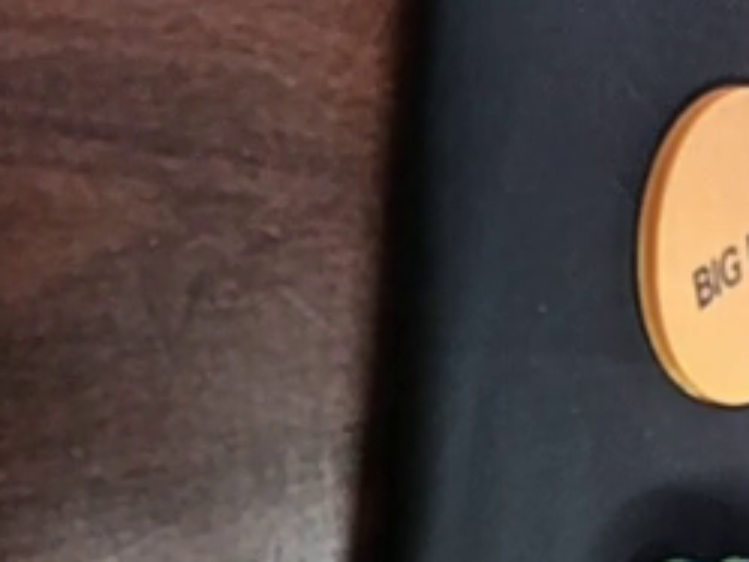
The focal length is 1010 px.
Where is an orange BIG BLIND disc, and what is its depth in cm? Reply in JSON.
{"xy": [741, 205], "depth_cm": 14.3}
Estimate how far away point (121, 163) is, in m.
0.09
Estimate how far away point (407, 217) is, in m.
0.11
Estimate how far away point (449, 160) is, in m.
0.11
